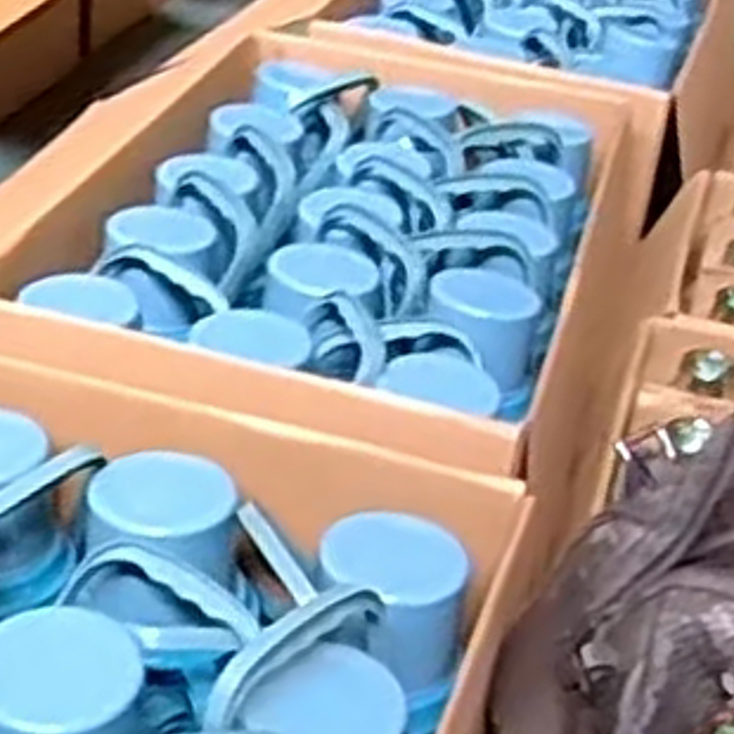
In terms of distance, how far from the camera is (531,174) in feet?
4.488

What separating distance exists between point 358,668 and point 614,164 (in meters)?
0.892

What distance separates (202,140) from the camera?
4.681 ft

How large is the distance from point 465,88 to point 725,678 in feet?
3.097

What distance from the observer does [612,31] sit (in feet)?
5.821

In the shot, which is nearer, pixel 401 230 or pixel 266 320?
pixel 266 320

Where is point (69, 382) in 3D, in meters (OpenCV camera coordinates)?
(-0.194, 0.010, 0.988)

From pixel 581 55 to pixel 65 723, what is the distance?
1166 mm

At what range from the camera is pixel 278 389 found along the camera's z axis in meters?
1.005

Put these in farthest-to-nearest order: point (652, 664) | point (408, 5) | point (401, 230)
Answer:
point (408, 5) > point (401, 230) > point (652, 664)

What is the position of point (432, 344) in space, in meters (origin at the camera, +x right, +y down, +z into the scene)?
(0.051, -0.017, 1.182)

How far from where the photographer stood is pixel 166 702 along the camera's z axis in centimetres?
89.2

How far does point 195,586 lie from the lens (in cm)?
84.3

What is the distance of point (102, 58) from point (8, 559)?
175.5 cm

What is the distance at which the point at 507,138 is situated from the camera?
1431mm

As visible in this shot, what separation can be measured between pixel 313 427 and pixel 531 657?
0.260 m

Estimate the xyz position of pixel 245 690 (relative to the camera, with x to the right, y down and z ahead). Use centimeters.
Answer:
(-6.1, 16.2, 75.4)

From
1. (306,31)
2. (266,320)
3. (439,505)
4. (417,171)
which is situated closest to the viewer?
(439,505)

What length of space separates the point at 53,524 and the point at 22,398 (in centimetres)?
8.3

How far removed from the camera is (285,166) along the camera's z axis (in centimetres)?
134.1

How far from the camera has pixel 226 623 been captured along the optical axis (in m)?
0.832

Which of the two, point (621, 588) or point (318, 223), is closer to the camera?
point (621, 588)

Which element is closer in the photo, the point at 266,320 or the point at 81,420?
the point at 81,420
